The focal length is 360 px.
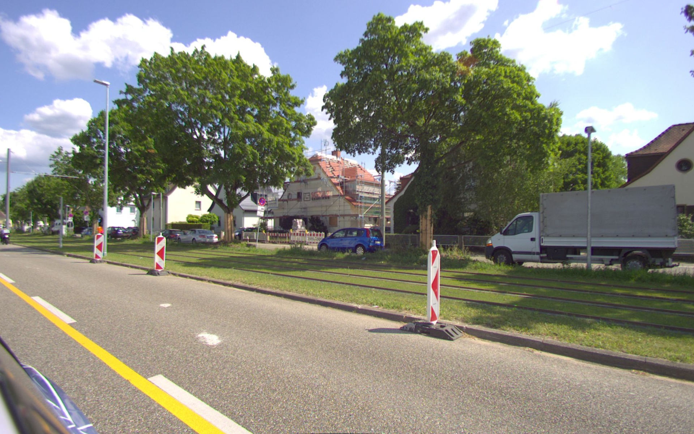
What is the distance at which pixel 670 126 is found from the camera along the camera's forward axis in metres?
24.2

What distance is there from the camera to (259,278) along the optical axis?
1083cm

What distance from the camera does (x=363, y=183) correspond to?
118 ft

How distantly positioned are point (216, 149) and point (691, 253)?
107 ft

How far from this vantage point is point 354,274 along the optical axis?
463 inches

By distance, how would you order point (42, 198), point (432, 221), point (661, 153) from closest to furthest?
point (432, 221) → point (661, 153) → point (42, 198)

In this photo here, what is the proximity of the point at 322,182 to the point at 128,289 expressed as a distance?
32027 millimetres

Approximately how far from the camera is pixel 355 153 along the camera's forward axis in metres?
19.4

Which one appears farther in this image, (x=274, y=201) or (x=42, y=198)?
(x=42, y=198)

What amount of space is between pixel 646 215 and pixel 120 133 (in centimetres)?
3997

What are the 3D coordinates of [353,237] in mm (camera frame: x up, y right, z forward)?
(-1136, 648, 19152)

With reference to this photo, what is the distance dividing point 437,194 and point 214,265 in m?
10.2

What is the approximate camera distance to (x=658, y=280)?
9.82 metres

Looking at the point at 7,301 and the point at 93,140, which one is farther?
the point at 93,140

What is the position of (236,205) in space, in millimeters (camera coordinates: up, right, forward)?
(713, -7845, 27044)

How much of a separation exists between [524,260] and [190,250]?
21320 millimetres

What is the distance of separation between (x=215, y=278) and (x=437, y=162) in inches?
441

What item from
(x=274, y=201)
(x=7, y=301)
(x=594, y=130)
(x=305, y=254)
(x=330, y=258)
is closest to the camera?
(x=7, y=301)

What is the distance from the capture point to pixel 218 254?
21.7 metres

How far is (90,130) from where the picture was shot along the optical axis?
117 ft

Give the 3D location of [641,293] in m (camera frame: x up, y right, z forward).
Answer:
(-1.76, 7.03, 8.46)

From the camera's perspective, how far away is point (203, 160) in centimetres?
2620

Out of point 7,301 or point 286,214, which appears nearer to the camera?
point 7,301
